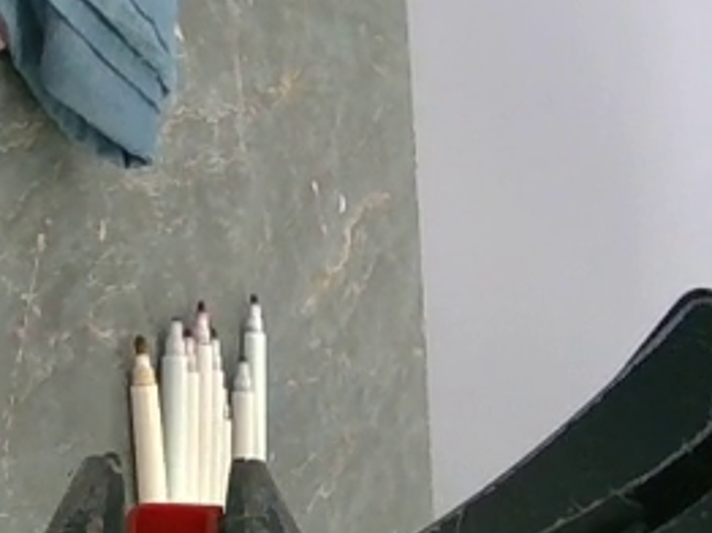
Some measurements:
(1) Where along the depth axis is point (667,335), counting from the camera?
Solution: 17.9 centimeters
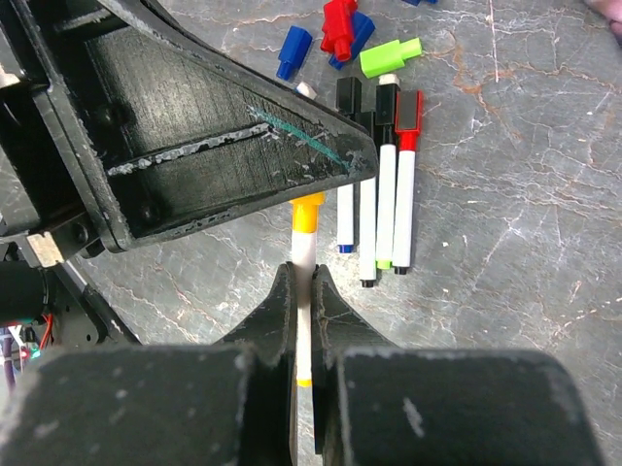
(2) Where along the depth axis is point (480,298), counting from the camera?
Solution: 20.4 centimeters
